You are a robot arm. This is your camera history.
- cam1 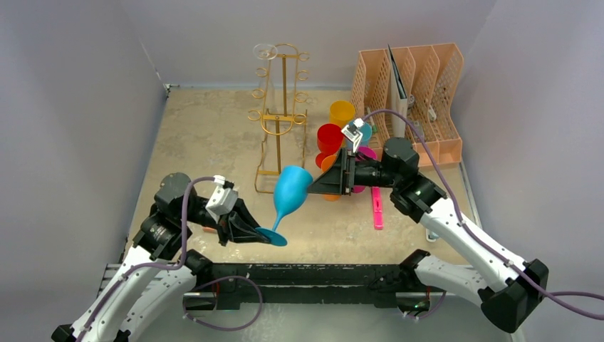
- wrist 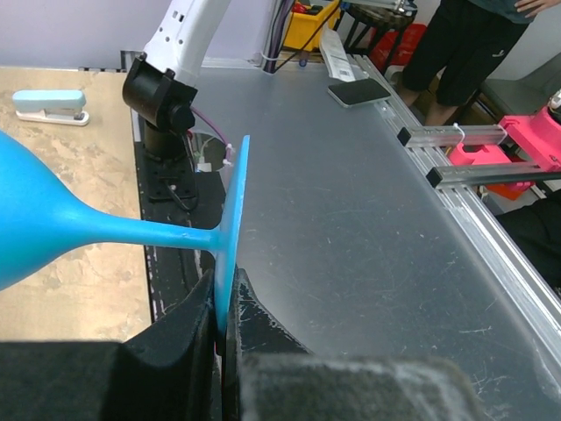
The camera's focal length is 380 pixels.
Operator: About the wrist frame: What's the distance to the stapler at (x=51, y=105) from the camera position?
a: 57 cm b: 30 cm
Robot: a
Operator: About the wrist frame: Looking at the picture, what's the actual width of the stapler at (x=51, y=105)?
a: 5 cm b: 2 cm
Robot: a
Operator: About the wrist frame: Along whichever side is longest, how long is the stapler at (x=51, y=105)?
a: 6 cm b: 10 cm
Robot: b
